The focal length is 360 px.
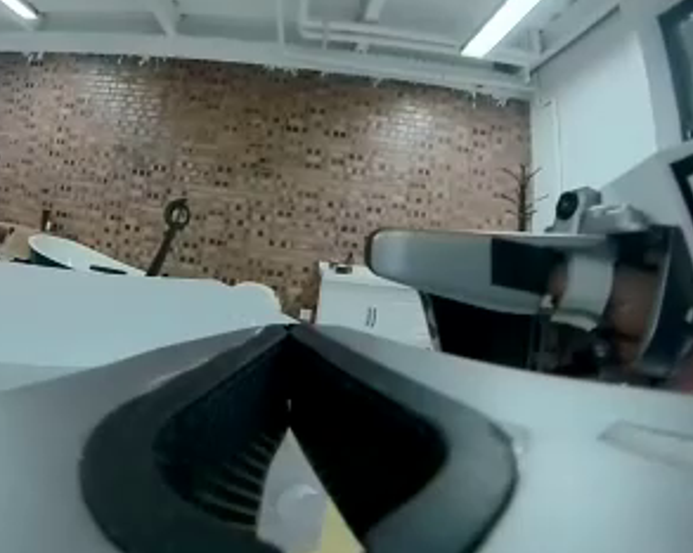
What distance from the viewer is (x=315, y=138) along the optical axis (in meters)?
2.828

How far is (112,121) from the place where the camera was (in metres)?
2.580

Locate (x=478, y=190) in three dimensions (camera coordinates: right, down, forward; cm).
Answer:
(118.1, -71.1, 303.9)

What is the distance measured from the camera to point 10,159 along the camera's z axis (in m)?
2.476

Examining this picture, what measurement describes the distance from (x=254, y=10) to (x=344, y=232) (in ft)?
7.059

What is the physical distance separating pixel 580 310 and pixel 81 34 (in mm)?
4153

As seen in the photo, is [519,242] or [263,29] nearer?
[519,242]

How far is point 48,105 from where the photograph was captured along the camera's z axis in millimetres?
2461

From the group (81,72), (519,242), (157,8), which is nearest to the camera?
(519,242)

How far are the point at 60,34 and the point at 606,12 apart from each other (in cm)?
492.0

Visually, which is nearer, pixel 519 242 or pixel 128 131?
pixel 519 242

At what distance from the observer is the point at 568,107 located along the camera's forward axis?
252.1cm

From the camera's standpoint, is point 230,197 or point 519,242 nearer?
point 519,242

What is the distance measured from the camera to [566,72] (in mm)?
2474

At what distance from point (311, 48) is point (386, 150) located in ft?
3.764

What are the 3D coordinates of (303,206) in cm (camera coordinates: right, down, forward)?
(-34.7, -56.3, 288.6)

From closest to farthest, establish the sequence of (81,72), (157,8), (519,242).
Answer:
1. (519,242)
2. (157,8)
3. (81,72)

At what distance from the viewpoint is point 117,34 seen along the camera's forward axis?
7.943ft

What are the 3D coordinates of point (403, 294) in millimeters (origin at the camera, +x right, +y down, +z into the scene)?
(404, 132, 2640)

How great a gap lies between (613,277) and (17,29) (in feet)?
15.933

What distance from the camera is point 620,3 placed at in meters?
1.727

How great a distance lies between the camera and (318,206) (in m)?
2.901

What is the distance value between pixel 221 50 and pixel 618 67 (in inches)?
127.81
